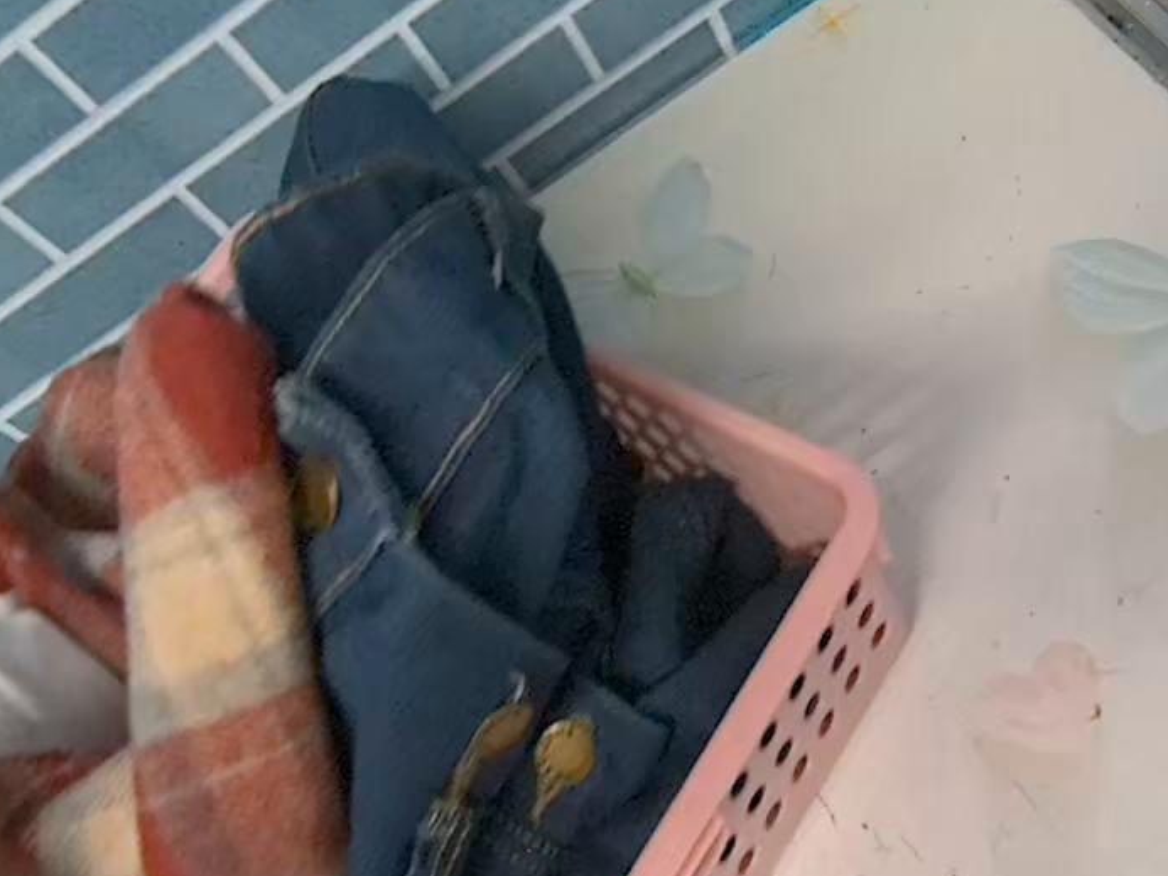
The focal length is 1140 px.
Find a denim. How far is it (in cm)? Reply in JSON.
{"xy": [522, 586], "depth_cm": 31.5}
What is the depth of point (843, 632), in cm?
34.0
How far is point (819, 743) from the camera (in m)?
0.352
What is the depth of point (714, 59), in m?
0.583
